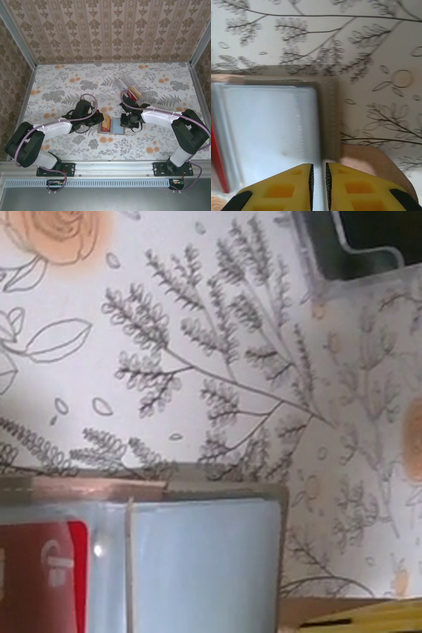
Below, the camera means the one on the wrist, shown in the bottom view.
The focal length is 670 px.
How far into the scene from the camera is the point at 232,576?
193mm

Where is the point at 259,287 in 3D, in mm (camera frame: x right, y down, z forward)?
(15, -43, 222)

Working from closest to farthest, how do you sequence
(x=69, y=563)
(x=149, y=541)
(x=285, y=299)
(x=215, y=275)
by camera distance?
1. (x=69, y=563)
2. (x=149, y=541)
3. (x=215, y=275)
4. (x=285, y=299)

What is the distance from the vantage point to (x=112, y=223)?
6.68 inches

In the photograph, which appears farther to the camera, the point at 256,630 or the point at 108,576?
the point at 256,630

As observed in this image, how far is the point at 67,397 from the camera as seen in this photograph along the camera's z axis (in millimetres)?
158

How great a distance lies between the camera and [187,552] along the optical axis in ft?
0.581

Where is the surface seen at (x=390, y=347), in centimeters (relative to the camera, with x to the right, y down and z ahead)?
(7.4, -3.1, 29.8)

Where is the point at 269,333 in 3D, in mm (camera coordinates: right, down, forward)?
(19, -29, 226)

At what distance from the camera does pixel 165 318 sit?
18.5 cm

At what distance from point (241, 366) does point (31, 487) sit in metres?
0.089

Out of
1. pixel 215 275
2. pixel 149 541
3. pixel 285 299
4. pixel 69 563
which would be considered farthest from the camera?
pixel 285 299

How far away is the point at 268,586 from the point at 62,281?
11.1 centimetres

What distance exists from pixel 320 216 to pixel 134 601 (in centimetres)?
14.3

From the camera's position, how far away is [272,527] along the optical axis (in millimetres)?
208

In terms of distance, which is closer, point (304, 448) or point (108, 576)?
point (108, 576)

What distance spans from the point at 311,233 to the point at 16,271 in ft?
0.404

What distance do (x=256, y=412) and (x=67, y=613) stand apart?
0.330 ft

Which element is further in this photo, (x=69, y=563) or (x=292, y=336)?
(x=292, y=336)

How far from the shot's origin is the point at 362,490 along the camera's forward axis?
28.0 centimetres

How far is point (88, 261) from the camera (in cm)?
16.3

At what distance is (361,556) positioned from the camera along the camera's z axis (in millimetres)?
280
